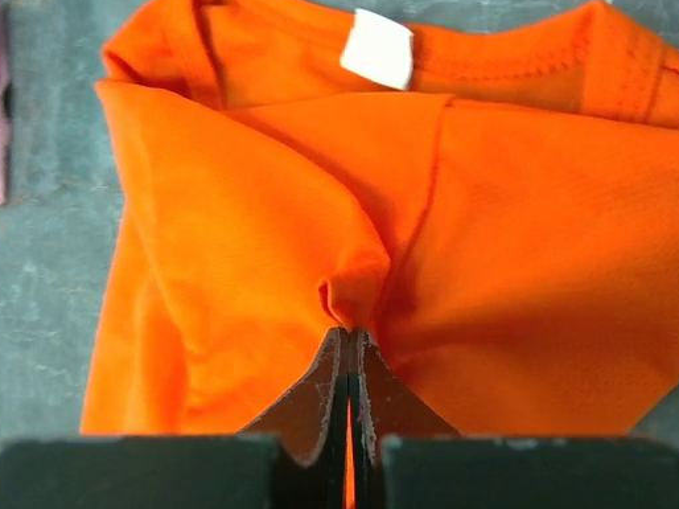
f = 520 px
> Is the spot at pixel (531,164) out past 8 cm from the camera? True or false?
True
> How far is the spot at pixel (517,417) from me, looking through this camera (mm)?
I'd estimate 132 mm.
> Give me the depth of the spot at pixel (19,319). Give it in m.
I'd estimate 0.354 m.
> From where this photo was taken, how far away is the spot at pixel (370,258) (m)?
About 0.154 m.
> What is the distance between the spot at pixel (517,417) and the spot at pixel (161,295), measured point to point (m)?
I'd say 0.144 m.
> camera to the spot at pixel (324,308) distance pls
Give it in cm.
15.7 cm.
